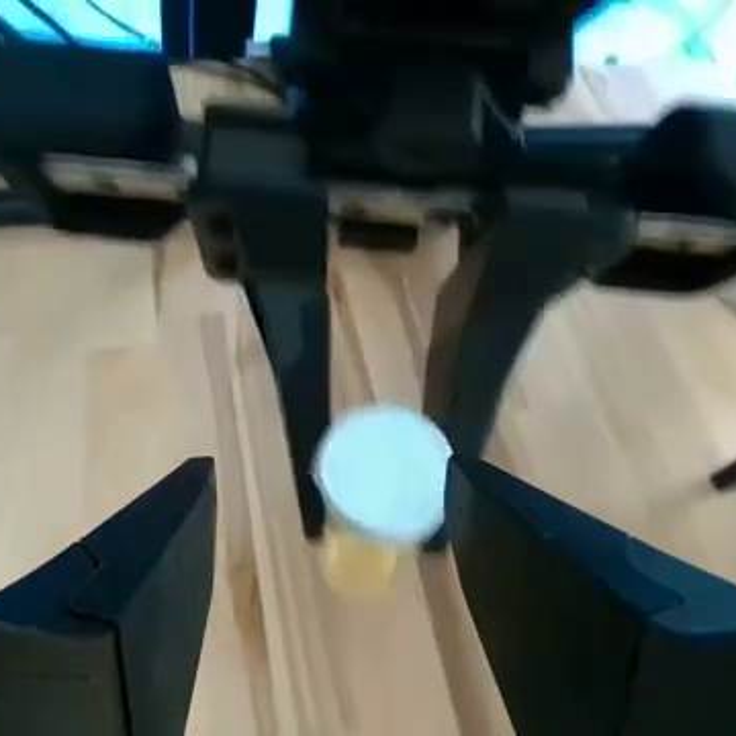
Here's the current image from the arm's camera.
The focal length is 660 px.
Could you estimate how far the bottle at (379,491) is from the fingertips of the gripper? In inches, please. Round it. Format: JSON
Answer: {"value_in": 1}
